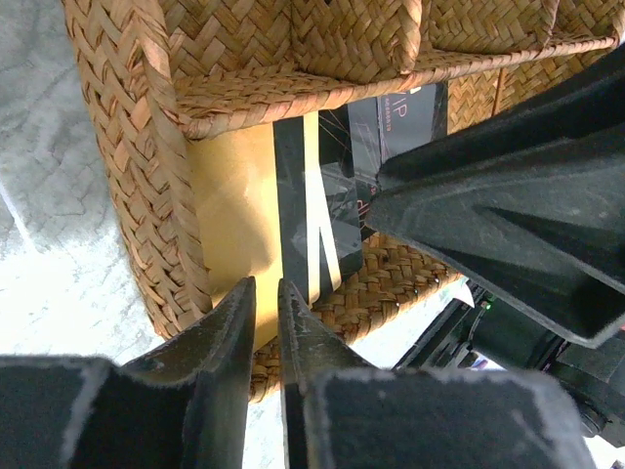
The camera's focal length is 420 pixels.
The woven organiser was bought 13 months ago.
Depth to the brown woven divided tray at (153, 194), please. around 11.0 cm
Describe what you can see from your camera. A brown woven organiser with several compartments sits on a pale, marbled grey surface, and one compartment holds flat yellow and black items. Black gripper parts reach in from the right and bottom edges. Some dark objects are partly visible at the lower right.
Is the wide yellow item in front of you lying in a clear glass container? No, the container is woven and brown.
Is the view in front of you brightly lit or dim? Brightly lit.
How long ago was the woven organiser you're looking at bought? 13 months ago.
